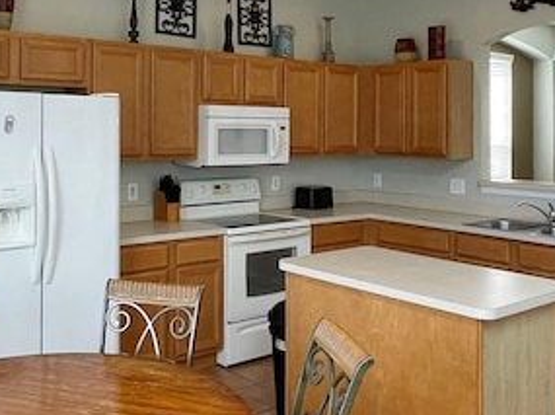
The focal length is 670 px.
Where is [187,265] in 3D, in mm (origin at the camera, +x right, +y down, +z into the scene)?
(-564, 353, 4215)

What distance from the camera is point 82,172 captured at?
11.4 feet

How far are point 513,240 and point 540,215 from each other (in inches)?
27.8

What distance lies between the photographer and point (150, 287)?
103 inches

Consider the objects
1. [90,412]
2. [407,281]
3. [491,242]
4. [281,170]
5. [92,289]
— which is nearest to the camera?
[90,412]

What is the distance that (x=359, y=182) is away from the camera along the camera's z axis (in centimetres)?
617

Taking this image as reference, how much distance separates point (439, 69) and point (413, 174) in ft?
3.33

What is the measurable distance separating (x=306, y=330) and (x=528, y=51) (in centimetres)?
342

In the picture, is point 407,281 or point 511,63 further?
point 511,63

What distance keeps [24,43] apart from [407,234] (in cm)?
303

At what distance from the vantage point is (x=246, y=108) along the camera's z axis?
4648 mm

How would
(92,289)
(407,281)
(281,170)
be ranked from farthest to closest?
(281,170)
(92,289)
(407,281)

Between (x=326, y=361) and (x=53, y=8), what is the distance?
3061mm

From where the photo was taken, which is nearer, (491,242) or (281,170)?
(491,242)

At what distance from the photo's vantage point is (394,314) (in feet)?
9.37

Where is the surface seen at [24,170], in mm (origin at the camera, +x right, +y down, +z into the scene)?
(-1251, -184, 3239)

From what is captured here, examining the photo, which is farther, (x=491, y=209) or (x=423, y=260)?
(x=491, y=209)

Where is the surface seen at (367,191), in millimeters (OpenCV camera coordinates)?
(796, -157, 6178)

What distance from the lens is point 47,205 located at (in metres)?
3.31

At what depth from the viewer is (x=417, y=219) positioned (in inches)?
202

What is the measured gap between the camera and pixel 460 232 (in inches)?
188

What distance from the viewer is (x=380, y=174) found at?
6.12m

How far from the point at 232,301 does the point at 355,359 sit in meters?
2.70
